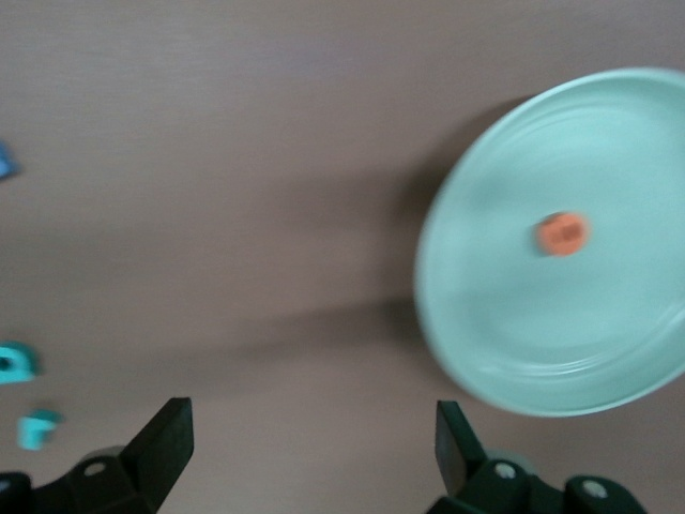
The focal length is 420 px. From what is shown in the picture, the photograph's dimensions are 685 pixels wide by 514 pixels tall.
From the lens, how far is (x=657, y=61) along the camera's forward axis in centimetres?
22.1

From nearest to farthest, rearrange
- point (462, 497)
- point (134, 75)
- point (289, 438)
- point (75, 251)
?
1. point (462, 497)
2. point (134, 75)
3. point (75, 251)
4. point (289, 438)

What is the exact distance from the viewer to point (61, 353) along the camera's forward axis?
25.3 cm

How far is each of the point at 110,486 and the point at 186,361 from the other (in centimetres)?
16.7

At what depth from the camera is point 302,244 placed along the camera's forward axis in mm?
240

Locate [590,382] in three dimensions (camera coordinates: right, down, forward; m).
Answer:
(0.157, 0.080, 0.264)

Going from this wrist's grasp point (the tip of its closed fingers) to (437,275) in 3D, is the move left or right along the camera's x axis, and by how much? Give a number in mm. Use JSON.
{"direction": "right", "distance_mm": 62}

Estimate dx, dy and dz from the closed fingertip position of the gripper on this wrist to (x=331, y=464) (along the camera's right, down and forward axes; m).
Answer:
(0.001, 0.085, 0.127)

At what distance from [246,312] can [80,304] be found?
0.320ft

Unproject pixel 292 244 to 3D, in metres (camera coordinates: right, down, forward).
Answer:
(-0.030, -0.008, 0.240)

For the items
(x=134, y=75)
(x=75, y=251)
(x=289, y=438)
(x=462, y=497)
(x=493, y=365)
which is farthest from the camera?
(x=289, y=438)

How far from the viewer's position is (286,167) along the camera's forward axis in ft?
0.743

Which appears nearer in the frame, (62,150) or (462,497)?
(462,497)

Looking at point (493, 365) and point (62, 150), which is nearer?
point (62, 150)

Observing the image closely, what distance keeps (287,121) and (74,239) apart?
5.41 inches

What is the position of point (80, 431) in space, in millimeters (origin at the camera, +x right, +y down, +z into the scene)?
(-175, 114, 271)

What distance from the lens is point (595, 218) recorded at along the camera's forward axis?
240 millimetres

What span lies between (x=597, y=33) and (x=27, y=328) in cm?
36.2

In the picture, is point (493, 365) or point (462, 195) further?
point (493, 365)

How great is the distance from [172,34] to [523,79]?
0.182 metres

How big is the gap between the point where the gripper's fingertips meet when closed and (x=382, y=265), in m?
0.105

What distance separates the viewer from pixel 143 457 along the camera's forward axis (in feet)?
0.373

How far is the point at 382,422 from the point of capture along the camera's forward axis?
0.282 meters

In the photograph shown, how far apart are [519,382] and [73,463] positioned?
0.990 feet

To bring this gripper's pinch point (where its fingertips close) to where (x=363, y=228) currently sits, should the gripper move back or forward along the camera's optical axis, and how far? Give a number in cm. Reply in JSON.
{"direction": "forward", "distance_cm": 7.5}

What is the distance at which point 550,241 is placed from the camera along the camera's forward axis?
23.6 centimetres

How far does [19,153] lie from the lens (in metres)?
0.216
